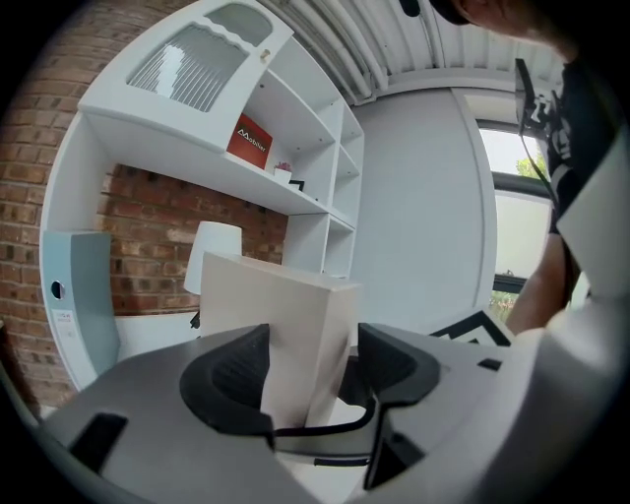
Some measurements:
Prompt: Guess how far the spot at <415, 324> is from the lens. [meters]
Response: 0.601 m.

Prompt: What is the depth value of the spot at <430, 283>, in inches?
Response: 23.5 in.

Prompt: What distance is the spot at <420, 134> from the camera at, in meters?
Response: 0.807 m.

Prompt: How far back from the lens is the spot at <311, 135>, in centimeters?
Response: 52.8 cm.

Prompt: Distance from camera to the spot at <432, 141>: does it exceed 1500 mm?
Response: No.

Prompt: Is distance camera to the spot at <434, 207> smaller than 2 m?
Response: Yes.

